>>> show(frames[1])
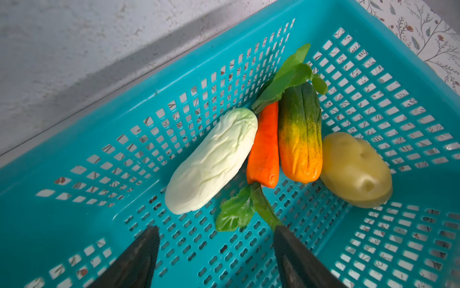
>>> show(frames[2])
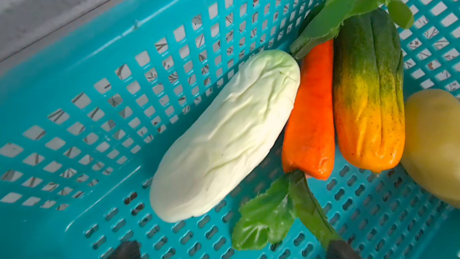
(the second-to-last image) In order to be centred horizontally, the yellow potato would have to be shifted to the left.
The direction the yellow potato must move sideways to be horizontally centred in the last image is left.
